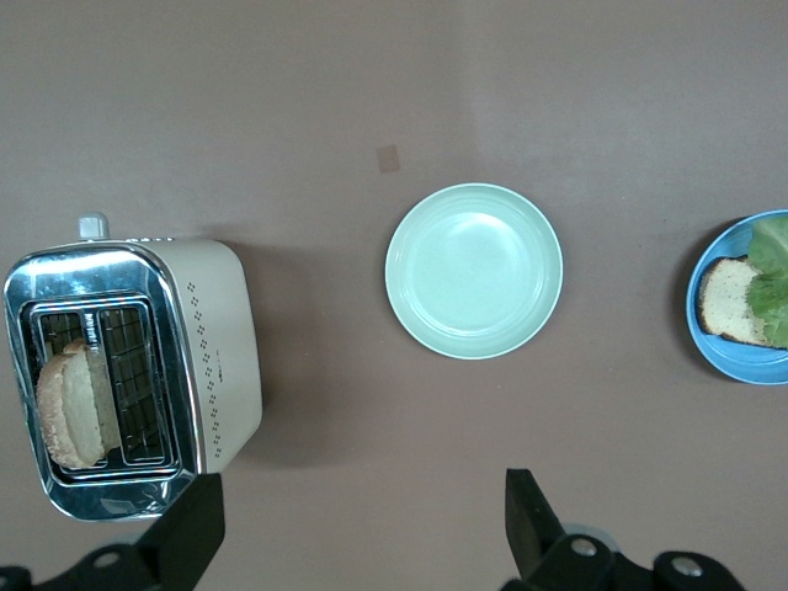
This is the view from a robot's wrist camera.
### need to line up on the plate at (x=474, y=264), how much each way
You'd go 9.8 cm to the right and 7.0 cm up.

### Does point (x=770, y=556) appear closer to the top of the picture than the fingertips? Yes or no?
No.

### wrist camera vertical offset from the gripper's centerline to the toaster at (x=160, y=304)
Just 3.9 cm up.

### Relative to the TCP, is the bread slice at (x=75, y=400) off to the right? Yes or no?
no

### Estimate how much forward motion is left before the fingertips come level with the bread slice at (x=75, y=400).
Still 21.2 cm.

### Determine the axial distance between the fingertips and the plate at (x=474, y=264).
39.4 cm.

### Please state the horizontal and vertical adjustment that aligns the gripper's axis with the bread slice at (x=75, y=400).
Aligning the claw with the bread slice at (x=75, y=400) in gripper coordinates takes 24.8 cm to the left and 3.7 cm down.

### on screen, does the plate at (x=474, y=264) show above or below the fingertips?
In the picture, the plate at (x=474, y=264) is above the fingertips.

